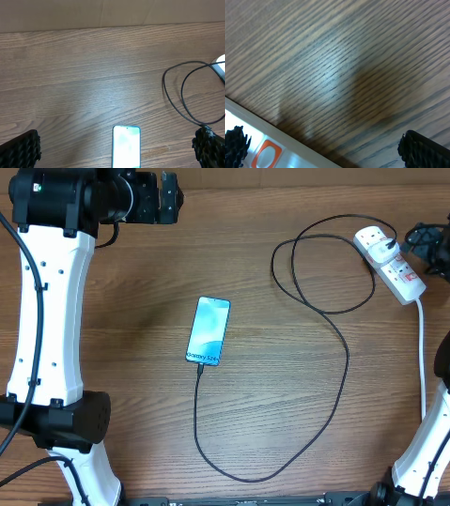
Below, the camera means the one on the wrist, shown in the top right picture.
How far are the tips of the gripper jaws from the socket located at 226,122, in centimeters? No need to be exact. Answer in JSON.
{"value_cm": 9}
